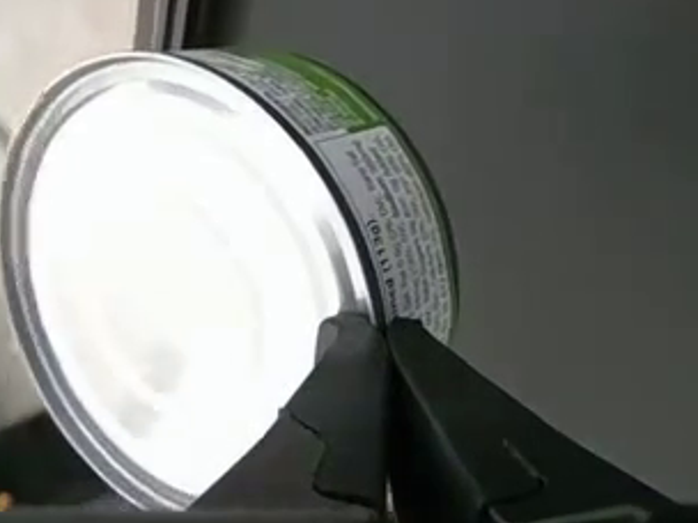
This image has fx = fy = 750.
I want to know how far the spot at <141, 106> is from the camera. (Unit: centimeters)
12.0 cm.
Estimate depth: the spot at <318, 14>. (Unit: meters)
0.295 m.
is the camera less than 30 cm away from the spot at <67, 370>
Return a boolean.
True
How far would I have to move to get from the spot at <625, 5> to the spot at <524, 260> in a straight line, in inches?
3.6 in.
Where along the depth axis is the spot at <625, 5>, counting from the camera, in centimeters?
22.1 cm.
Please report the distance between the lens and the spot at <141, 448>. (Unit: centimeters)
14.2 cm.
